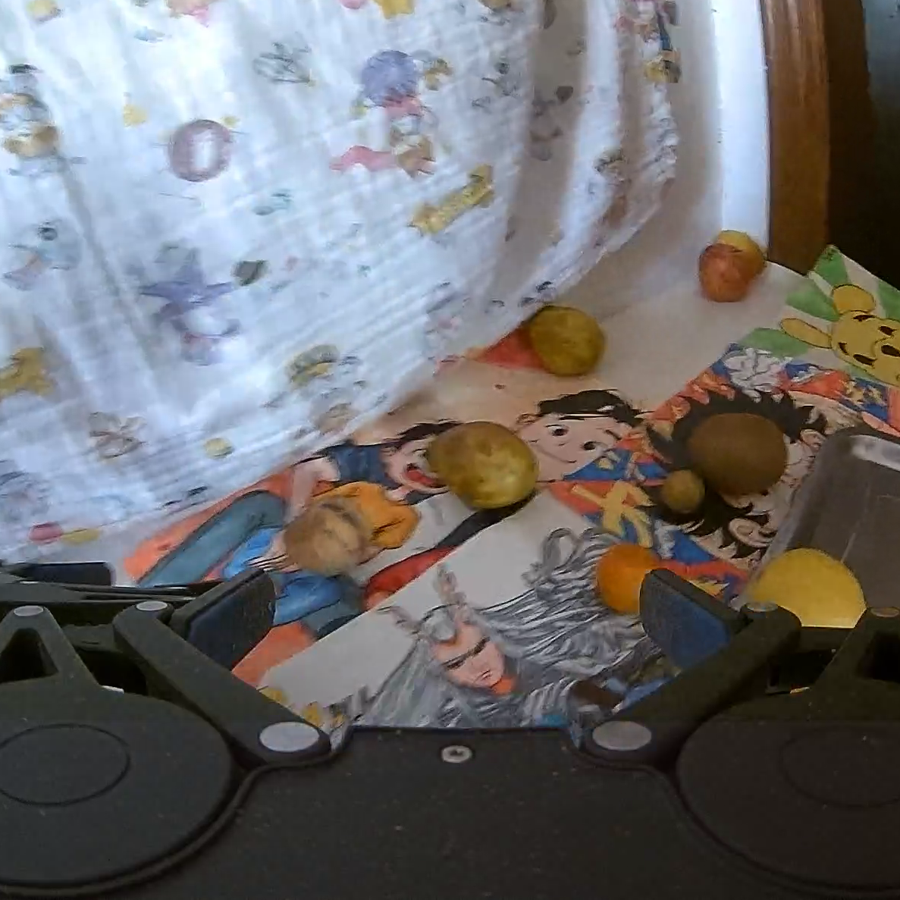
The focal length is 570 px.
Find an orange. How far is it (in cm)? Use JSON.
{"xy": [625, 576], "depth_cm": 26.5}
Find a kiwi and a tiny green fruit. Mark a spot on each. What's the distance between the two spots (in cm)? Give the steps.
Kiwi: pixel (738, 451), depth ≈ 31.1 cm
Tiny green fruit: pixel (682, 490), depth ≈ 31.4 cm
Gap in the image plane ≈ 4.3 cm
Depth gap = 31.4 - 31.1 = 0.3 cm
Straight-line distance = √(gap in the image plane² + depth gap²) = √(4.3² + 0.3²) = 4.3 cm
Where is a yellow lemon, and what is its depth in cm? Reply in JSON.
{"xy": [807, 584], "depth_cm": 21.1}
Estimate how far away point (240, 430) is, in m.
0.33
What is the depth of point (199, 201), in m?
0.26
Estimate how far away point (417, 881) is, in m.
0.04
